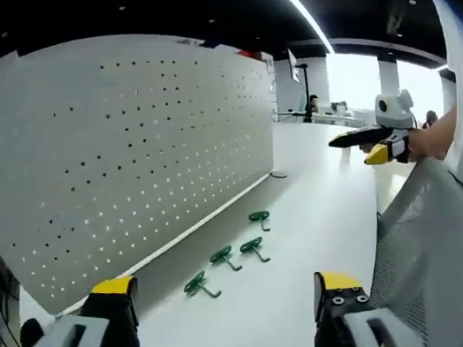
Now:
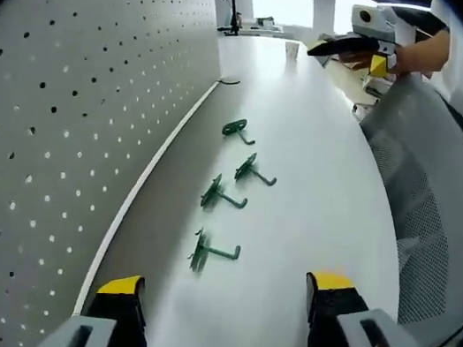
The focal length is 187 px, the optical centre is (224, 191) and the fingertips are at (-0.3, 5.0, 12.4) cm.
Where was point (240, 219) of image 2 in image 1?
[232, 277]
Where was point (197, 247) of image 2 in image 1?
[193, 280]
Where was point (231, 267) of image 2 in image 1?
[210, 302]
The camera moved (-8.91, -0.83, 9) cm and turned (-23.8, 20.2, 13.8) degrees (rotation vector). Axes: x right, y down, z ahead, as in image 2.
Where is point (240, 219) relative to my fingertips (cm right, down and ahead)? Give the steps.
Match in image 1: (232, 277)
Lens distortion: small
Without the rotation = (232, 277) rotated by (23.8, -20.2, -13.8) degrees = (177, 199)
Disparity in x = 177 - 240 = -63 px
Pixels from centre = 177 - 224 = -47 px
Depth = (focal length * move right - pixels from centre * move ahead) / disparity = (187 * (-8.91) - (-47) * 9) / (-63) = (-1666.17 - (-423)) / (-63) = -1243.17 / (-63) = 19.7 cm
Right of the camera = (x - centre x) * depth / focal length = (240 - 224) * 19.7 / 187 = 1.7 cm
Down from the camera = (y - centre y) * depth / focal length = (219 - 191) * 19.7 / 187 = 2.9 cm
From the fingertips = (right, down, depth) - fingertips = (1.7, 2.9, 19.7) - (-0.3, 5.0, 12.4) = (2.0, -2.1, 7.3) cm
Between the fingers? no
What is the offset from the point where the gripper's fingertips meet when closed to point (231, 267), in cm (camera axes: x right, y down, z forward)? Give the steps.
Match in image 1: (210, 302)
Lens distortion: large, but it has little effect on this depth
Without the rotation = (210, 302) rotated by (23.8, -20.2, -13.8) degrees = (163, 225)
Disparity in x = 163 - 231 = -68 px
Pixels from centre = 163 - 224 = -61 px
Depth = (focal length * move right - pixels from centre * move ahead) / disparity = (187 * (-8.91) - (-61) * 9) / (-68) = (-1666.17 - (-549)) / (-68) = -1117.17 / (-68) = 16.4 cm
Right of the camera: about 0.7 cm
Down from the camera: about 7.1 cm
From the fingertips = (right, down, depth) - fingertips = (0.7, 7.1, 16.4) - (-0.3, 5.0, 12.4) = (1.0, 2.1, 4.0) cm
Between the fingers? no
